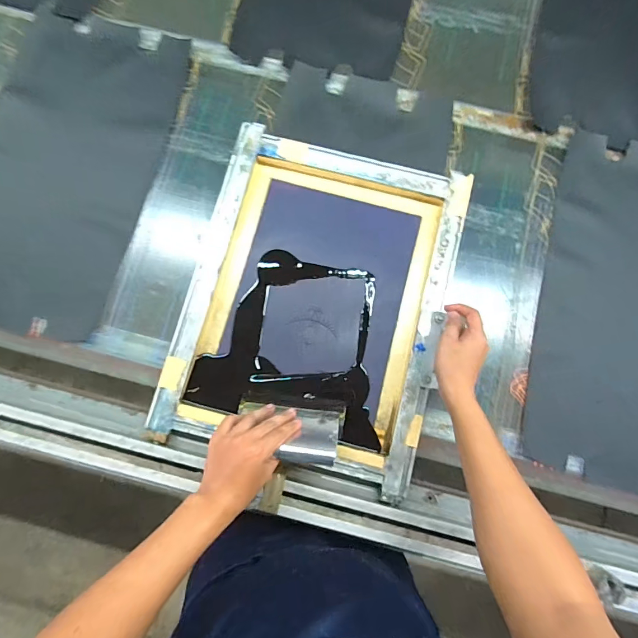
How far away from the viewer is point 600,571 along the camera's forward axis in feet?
1.756

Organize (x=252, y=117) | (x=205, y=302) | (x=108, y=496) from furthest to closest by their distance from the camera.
(x=108, y=496) → (x=252, y=117) → (x=205, y=302)

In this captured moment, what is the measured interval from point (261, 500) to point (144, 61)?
0.777 meters

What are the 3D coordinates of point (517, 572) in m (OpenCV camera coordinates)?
(0.184, 0.235, 0.363)

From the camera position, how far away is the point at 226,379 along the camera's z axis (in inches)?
24.33

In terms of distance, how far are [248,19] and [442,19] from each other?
1.230 ft

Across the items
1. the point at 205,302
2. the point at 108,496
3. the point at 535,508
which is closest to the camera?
the point at 535,508

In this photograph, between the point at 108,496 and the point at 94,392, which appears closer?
the point at 94,392

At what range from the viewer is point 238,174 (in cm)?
65.2

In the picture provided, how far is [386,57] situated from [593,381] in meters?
0.716

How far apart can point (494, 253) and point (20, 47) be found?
0.921 m

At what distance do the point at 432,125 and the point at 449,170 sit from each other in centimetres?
9.4

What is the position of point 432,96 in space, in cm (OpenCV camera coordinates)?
(20.6, -40.3, 71.0)

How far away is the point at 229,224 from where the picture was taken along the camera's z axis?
0.647m

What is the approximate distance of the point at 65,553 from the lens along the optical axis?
134.1 cm

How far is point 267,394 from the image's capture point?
0.612 metres

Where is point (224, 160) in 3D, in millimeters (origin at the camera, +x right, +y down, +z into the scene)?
(-167, -279, 691)

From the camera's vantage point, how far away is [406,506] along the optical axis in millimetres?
592

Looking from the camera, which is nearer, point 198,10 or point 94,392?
point 94,392

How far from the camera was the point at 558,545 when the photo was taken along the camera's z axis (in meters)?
0.371

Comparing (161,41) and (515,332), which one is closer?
(515,332)

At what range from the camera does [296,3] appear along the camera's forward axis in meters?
0.768

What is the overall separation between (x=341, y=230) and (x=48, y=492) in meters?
1.455
